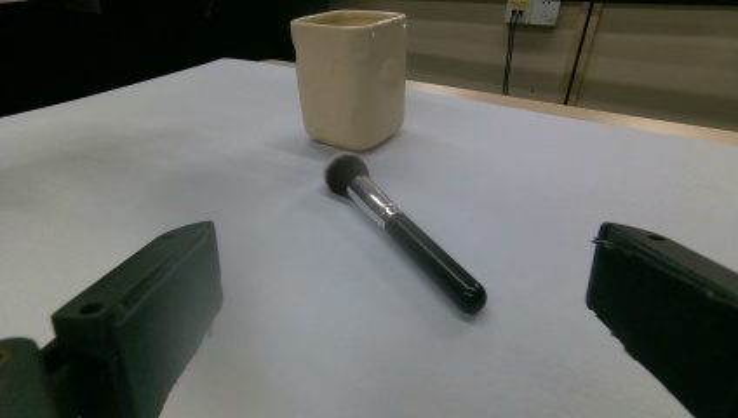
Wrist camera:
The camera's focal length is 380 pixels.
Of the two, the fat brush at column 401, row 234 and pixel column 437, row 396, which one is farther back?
the fat brush at column 401, row 234

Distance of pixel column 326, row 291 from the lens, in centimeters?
21.3 centimeters

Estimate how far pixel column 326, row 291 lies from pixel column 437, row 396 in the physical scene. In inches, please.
3.2 inches

